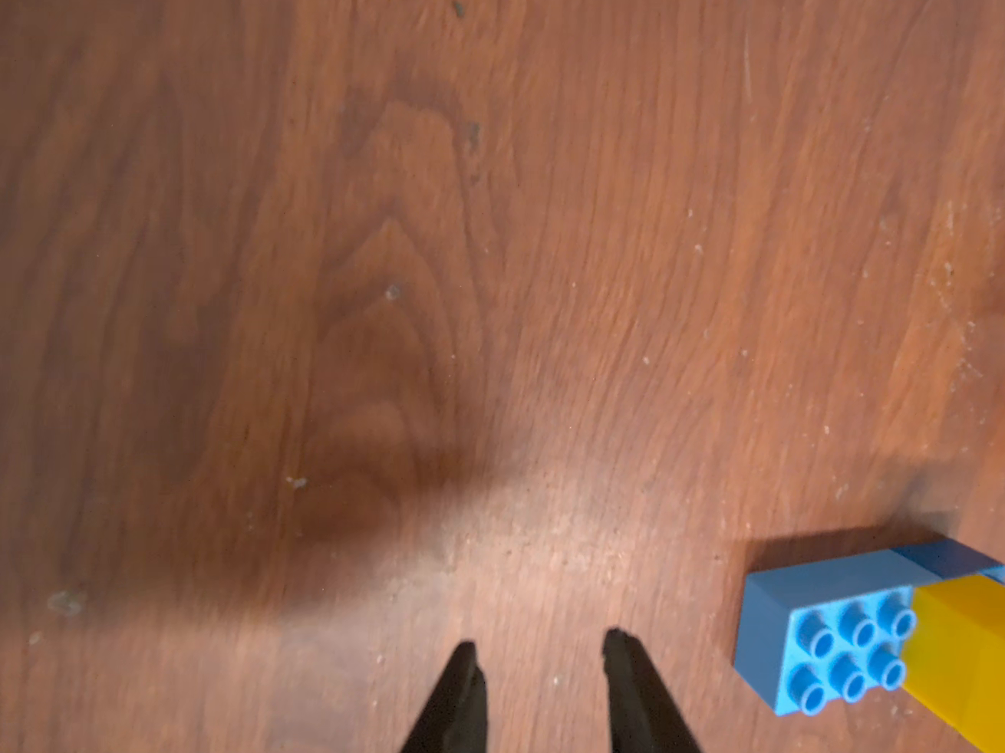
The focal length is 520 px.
<question>Length of the blue brick @ [826, 625]? In millimeters, please. Answer in a sentence.</question>
<answer>Based on the photo, the length of the blue brick @ [826, 625] is estimated at 63mm.</answer>
<question>how far away is the blue brick @ [826, 625] from the camera in this shot
In millimeters, please. Answer in a sentence.</question>
<answer>The blue brick @ [826, 625] appears at a camera distance of 167mm.</answer>
